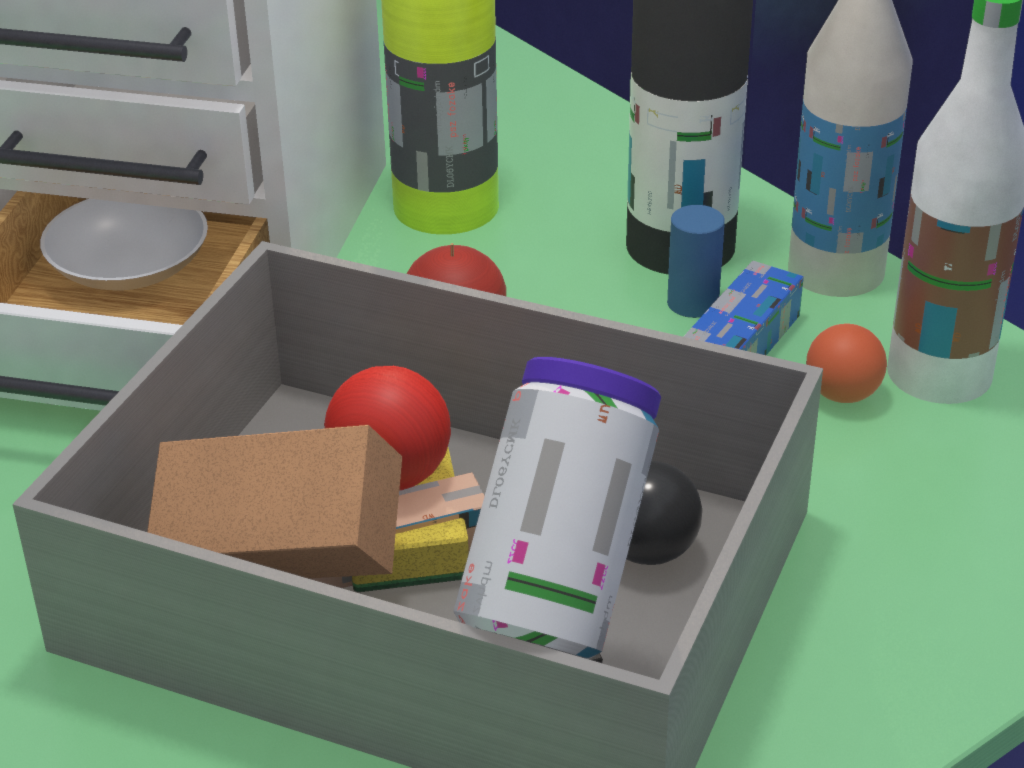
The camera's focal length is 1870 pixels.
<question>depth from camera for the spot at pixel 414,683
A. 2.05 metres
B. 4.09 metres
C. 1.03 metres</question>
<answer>C</answer>
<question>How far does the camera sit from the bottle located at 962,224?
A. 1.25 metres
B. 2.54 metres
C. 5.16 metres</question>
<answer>A</answer>
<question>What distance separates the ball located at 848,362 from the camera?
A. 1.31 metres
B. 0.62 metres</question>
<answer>A</answer>
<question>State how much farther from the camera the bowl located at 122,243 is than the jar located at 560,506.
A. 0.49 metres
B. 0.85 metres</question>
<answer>A</answer>
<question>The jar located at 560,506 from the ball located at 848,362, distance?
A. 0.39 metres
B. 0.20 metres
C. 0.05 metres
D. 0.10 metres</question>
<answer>A</answer>
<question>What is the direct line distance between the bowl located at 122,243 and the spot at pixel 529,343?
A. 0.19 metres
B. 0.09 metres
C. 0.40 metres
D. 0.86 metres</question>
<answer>C</answer>
